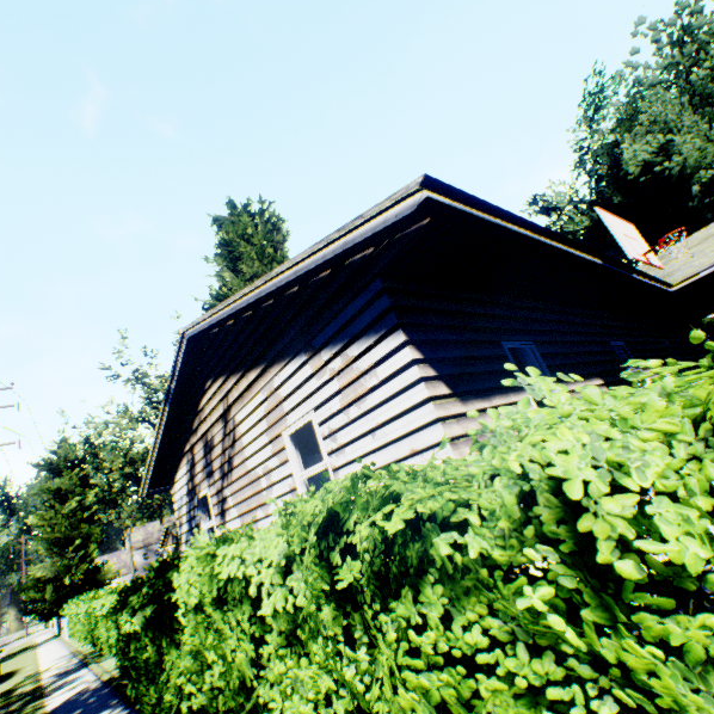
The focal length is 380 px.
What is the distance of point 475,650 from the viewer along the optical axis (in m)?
1.97

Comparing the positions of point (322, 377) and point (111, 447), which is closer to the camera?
point (322, 377)

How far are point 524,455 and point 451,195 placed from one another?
114 inches

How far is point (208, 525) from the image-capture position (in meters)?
9.25

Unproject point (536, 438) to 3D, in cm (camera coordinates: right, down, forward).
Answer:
(73, 33, 157)

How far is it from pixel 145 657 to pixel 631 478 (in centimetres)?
788

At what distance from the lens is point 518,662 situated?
1.58 meters

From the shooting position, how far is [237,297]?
6.20 meters

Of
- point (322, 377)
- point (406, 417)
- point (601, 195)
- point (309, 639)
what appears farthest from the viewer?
point (601, 195)

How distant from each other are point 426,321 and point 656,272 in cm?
1172

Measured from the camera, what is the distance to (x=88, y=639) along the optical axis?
53.8ft

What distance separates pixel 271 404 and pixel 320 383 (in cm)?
153

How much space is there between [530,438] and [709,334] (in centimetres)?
4066

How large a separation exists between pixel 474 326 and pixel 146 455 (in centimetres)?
6453

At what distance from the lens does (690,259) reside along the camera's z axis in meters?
11.1

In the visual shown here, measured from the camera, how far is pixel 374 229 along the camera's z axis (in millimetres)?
3921

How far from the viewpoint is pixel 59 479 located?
109 ft

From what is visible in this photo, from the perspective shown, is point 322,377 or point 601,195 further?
point 601,195

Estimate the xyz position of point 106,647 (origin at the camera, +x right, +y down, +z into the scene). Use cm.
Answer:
(-870, 1006, 1300)

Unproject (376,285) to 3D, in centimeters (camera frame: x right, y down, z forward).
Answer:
(23, -87, 465)

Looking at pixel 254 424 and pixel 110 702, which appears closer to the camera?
pixel 254 424

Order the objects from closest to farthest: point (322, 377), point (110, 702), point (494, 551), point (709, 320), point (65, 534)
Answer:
point (494, 551) → point (322, 377) → point (110, 702) → point (65, 534) → point (709, 320)

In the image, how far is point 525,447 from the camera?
147cm
